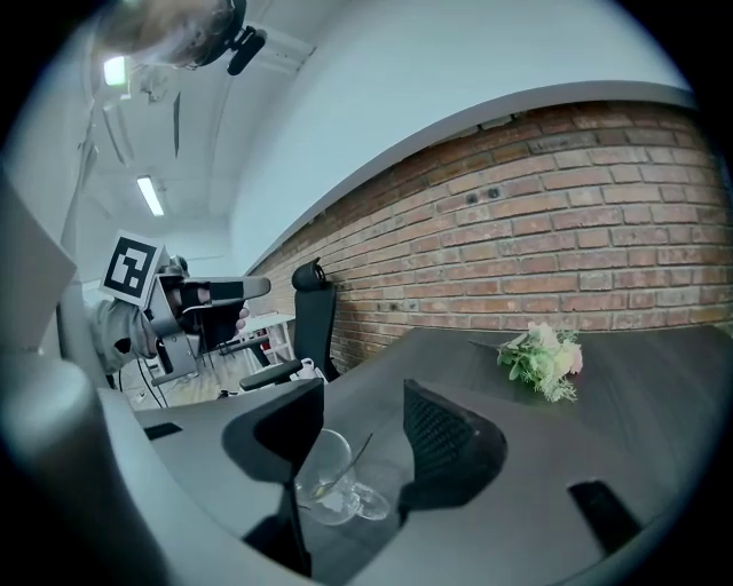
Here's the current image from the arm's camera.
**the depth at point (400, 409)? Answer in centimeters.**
28.5 centimeters, roughly.

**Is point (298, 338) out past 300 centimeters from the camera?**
Nope.

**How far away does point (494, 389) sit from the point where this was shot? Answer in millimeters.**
Around 265 millimeters.

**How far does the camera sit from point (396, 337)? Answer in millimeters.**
It's 787 millimeters away.

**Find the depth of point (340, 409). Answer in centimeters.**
Somewhere near 30.9 centimeters.

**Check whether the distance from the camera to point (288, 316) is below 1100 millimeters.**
Nope.

